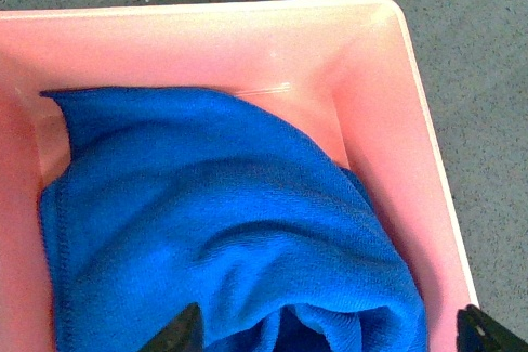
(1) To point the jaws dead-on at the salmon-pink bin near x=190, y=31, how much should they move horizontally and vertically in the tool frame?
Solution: 6.3 cm to the left, then 4.0 cm up
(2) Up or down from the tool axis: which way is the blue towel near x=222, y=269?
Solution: down
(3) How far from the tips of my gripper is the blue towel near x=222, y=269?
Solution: about 15.1 cm
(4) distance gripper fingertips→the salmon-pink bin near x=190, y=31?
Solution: about 20.2 cm
